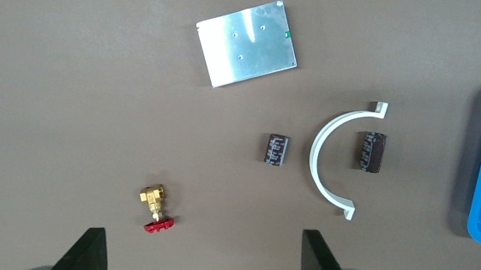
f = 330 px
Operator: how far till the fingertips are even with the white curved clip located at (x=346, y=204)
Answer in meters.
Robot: 0.370 meters or so.
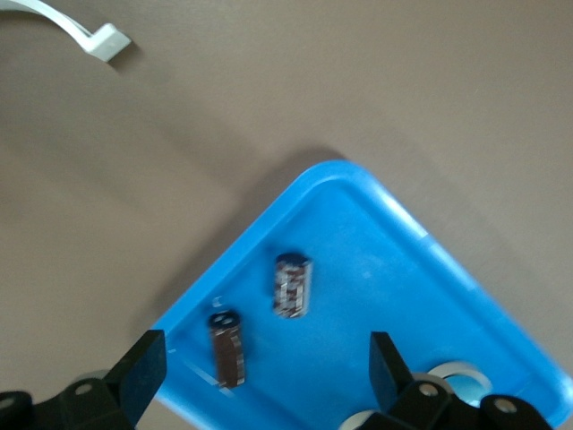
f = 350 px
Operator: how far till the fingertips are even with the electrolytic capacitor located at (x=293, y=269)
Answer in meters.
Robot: 0.105 meters or so.
